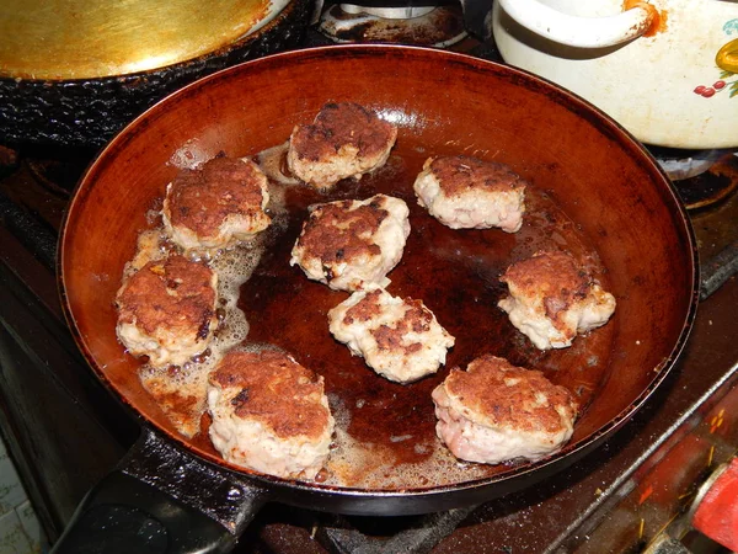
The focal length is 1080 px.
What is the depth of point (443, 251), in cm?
56.5
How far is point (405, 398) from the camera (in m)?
0.512
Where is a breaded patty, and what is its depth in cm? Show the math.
Position in the image: (502, 413)
Opposite edges: (436, 406), (573, 419)
Span in pixels = √((573 - 436)² + (419 - 406)²) = 138 px
Physical span ≈ 6.1 cm
Distance = focal length × physical span / span in pixels = 1080 × 6.1 / 138 = 47.7 cm
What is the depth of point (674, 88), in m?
0.541
